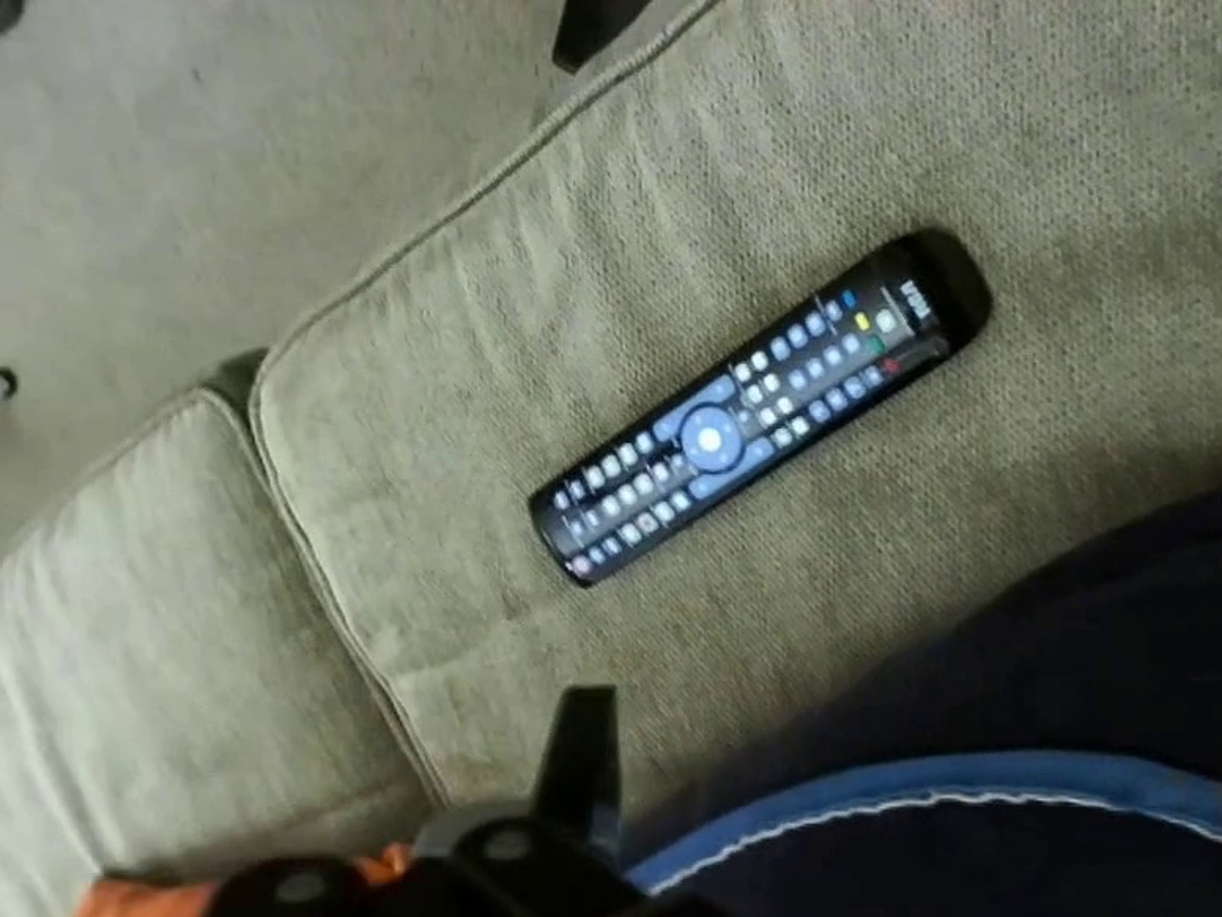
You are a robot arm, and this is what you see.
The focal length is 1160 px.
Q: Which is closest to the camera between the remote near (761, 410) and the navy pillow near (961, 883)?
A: It's the navy pillow.
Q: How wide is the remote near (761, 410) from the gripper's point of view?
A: I'd say 4.3cm.
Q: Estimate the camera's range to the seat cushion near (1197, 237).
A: Roughly 37.9cm.
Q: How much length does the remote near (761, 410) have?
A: 20.9cm.
